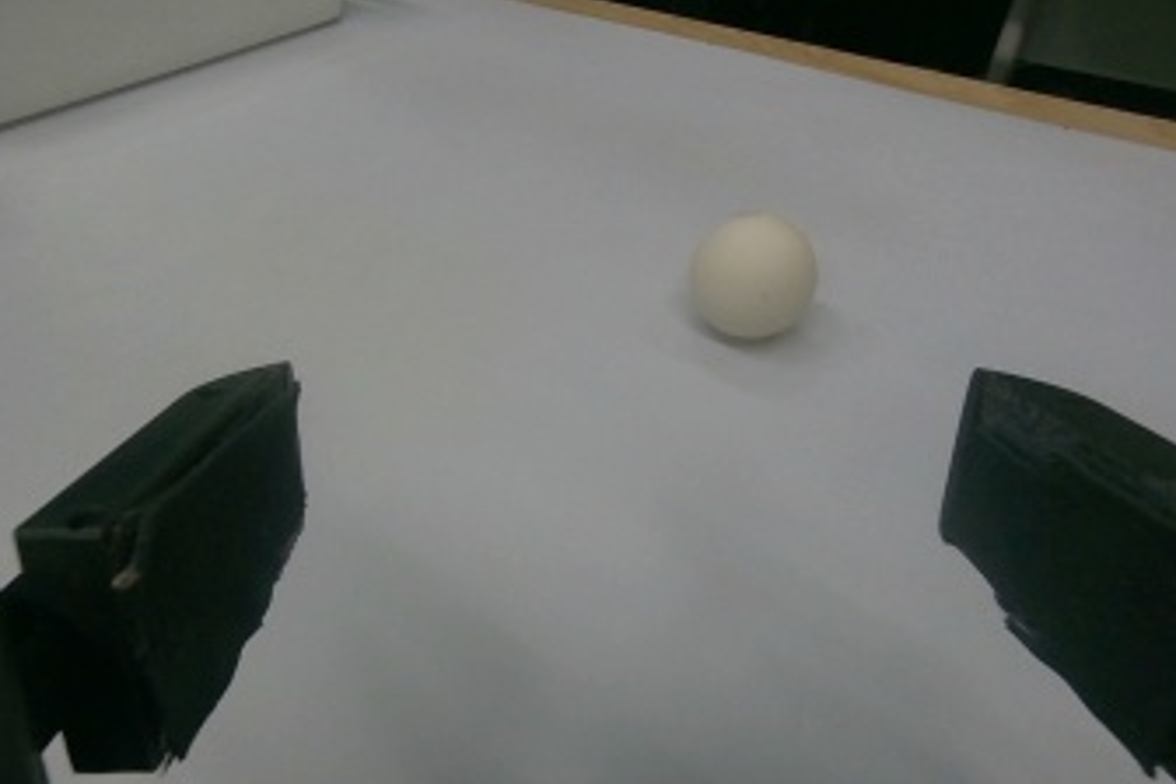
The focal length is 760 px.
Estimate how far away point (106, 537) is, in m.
0.059
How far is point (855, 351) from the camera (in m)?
0.255
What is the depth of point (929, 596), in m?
0.186
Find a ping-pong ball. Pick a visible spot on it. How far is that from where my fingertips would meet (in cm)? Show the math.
Where the fingertips would meet: pixel (604, 407), depth ~ 11.2 cm
Ping-pong ball: pixel (754, 274), depth ~ 23.2 cm
Ahead = object depth - fingertip depth = 23.2 - 11.2 = 12.0 cm
Right of the fingertips ~ 5.5 cm
Down from the fingertips ~ -3.4 cm
Straight-line distance = sqrt(ahead**2 + right**2 + down**2) = sqrt(12.0**2 + 5.5**2 + (-3.4)**2) = 13.6 cm
